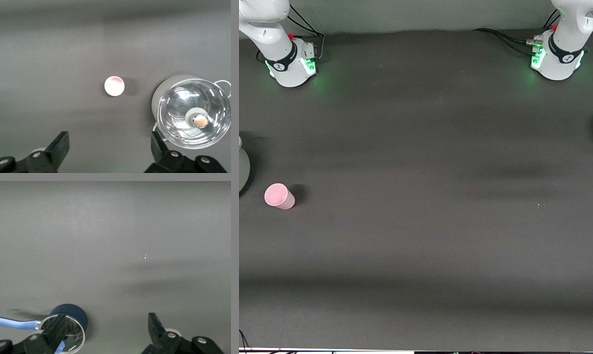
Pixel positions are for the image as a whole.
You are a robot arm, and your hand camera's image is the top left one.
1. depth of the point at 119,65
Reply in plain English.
The point at 119,65 lies at roughly 60.6 cm from the camera.
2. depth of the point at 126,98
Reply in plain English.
The point at 126,98 lies at roughly 62.6 cm from the camera.
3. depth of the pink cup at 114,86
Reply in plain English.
The pink cup at 114,86 lies at roughly 60.1 cm from the camera.
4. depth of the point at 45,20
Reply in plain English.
The point at 45,20 lies at roughly 60.8 cm from the camera.
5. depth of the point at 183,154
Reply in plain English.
The point at 183,154 lies at roughly 63.7 cm from the camera.
